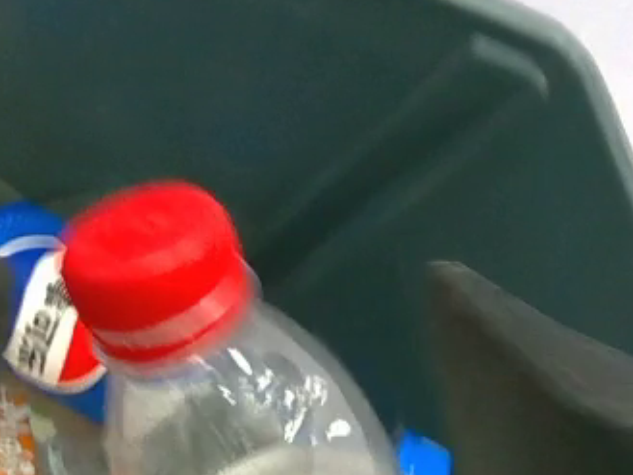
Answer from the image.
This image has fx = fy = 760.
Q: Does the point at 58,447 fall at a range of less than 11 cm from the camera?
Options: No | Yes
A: No
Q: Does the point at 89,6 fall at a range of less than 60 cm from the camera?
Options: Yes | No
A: Yes
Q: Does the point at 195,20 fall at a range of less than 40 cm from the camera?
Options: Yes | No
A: Yes
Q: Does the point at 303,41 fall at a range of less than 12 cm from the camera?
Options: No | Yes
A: No
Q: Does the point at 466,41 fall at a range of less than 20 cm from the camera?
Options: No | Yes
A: No
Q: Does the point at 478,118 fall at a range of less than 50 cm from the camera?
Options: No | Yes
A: Yes
